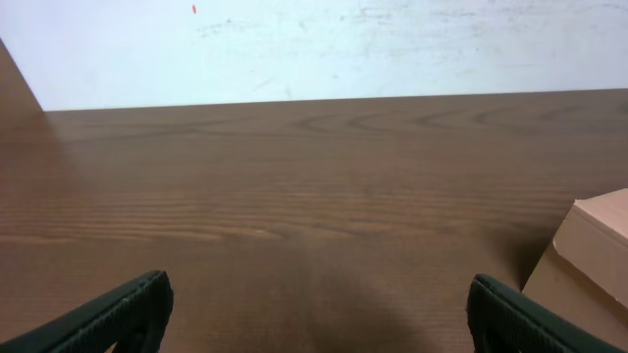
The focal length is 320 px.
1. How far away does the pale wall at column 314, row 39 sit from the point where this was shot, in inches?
21.3
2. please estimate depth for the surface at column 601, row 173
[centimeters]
39.0
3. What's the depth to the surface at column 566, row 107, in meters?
0.538
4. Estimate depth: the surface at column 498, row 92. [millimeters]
591
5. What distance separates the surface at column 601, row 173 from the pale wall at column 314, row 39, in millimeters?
450
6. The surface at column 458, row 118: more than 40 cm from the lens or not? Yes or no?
Yes
